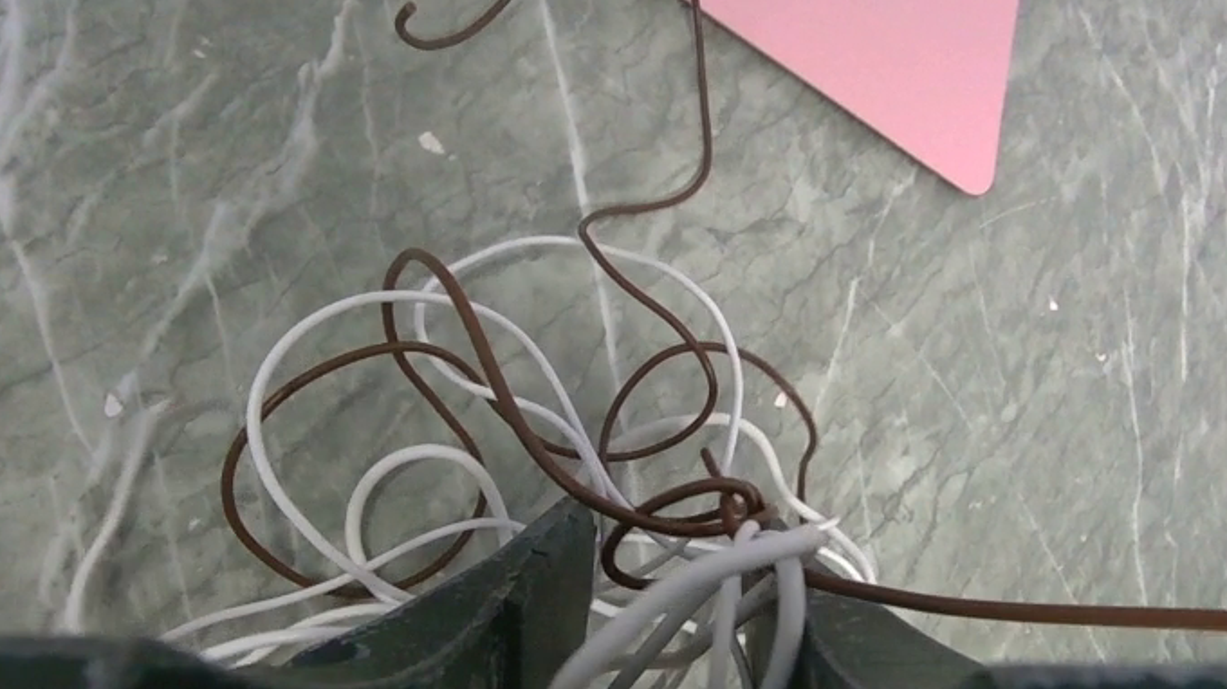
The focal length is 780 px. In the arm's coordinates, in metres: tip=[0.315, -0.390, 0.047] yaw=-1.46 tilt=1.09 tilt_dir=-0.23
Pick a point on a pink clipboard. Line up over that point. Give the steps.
Pink clipboard: pixel (897, 49)
Where the gripper would land: (604, 512)
Error right in the picture: about 0.100 m
Error up in the picture: about 0.144 m
Picture right, in the arm's axes = (cos(yaw), sin(yaw)) = (cos(-1.46), sin(-1.46)) = (0.111, -0.994)
Picture up, in the arm's axes = (-sin(yaw), cos(yaw)) = (0.994, 0.111)
Move = error right * picture right + error up * picture up = 0.100 * (0.111, -0.994) + 0.144 * (0.994, 0.111) = (0.154, -0.083) m
Target = tip + move = (0.315, -0.390) + (0.154, -0.083) = (0.469, -0.473) m
Length of the move = sqrt(0.154^2 + (-0.083)^2) = 0.175 m
Lined up to begin with (within 0.02 m)? 0.175 >= 0.02, so no
